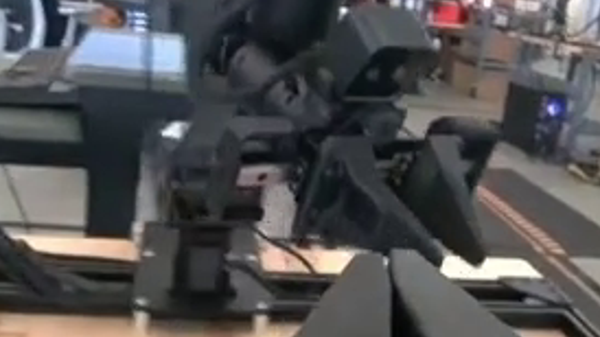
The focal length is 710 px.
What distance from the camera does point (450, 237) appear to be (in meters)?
0.377

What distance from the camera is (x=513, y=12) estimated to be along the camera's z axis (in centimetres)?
499.1

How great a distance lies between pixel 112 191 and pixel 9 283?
401 mm

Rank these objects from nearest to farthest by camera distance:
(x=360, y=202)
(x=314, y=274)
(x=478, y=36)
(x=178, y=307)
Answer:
(x=360, y=202), (x=178, y=307), (x=314, y=274), (x=478, y=36)

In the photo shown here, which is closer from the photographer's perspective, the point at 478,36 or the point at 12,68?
the point at 12,68

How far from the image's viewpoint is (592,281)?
3004mm

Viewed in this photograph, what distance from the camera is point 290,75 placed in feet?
1.393

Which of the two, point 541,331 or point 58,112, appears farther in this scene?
point 58,112

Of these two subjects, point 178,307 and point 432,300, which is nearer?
point 432,300

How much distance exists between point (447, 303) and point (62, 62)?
50.97 inches

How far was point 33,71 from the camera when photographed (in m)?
1.211

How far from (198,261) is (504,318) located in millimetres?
313

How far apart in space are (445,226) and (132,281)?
1.331ft

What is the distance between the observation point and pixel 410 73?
0.399 meters

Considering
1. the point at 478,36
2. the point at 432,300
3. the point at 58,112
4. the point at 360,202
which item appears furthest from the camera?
the point at 478,36

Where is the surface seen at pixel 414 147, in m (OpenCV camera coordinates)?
(0.068, -0.012, 0.414)

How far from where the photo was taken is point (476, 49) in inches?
199.43

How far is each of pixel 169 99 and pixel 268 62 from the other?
579 millimetres

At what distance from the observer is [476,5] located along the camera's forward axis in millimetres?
5003

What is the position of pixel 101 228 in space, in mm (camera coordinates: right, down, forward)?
(-299, 91, 1070)

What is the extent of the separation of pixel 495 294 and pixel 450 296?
2.281 ft

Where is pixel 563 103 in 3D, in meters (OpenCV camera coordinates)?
(1.818, -0.445, 4.807)

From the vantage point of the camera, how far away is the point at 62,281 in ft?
2.126
